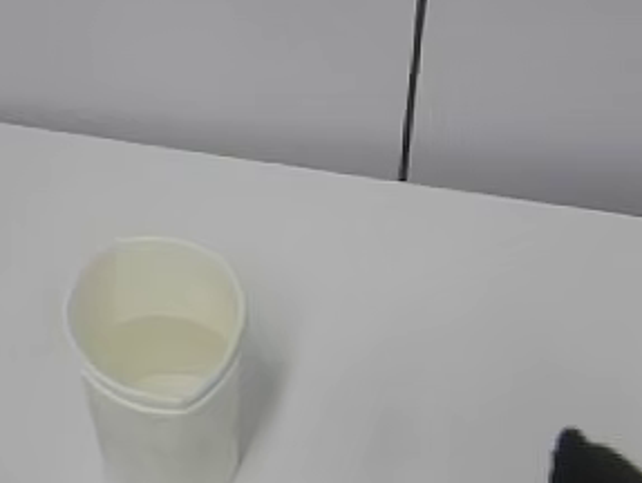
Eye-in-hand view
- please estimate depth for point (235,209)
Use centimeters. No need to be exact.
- 56cm
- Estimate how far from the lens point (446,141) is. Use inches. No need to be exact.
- 23in
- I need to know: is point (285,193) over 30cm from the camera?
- Yes
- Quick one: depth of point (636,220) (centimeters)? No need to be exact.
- 56cm
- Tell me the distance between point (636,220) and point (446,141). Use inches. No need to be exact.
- 4in
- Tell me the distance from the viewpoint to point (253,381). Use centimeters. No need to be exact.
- 48cm
